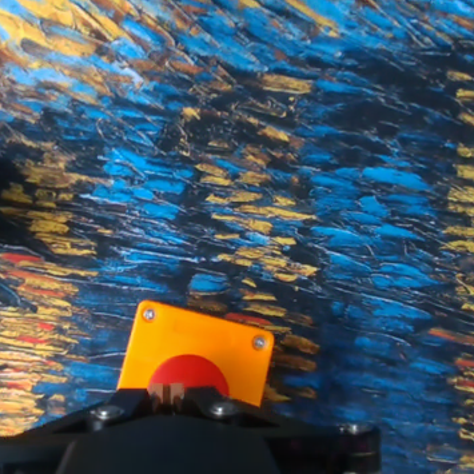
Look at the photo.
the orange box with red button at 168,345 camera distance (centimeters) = 30.5
